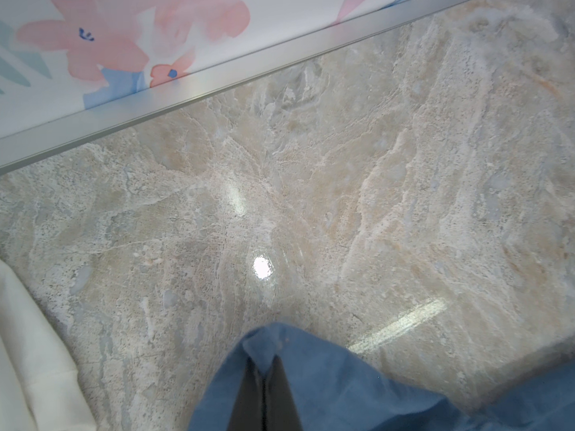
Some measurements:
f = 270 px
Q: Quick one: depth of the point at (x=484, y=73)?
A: 0.258 m
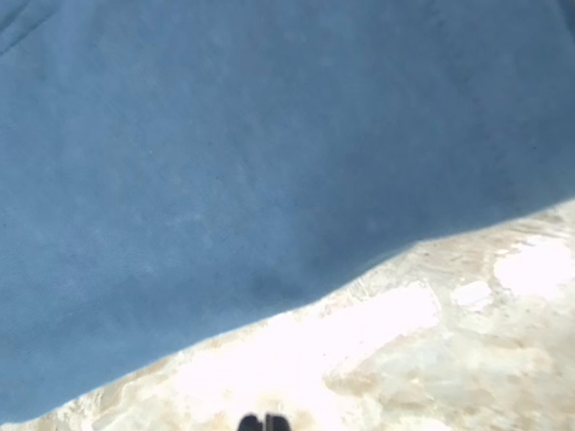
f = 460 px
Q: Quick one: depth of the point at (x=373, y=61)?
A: 0.106 m
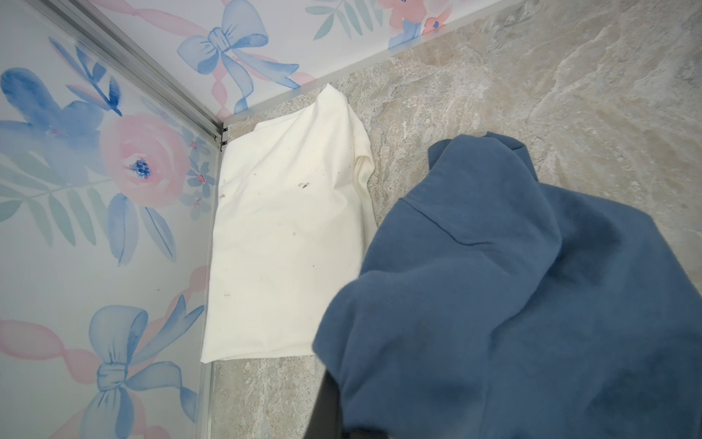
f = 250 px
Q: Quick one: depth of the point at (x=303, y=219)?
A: 0.300 m
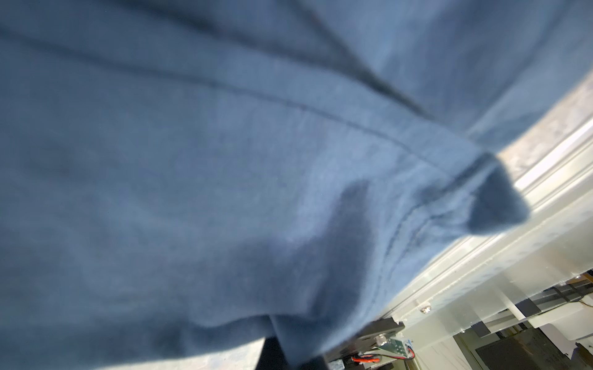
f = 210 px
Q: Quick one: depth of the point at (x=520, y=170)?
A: 0.070 m
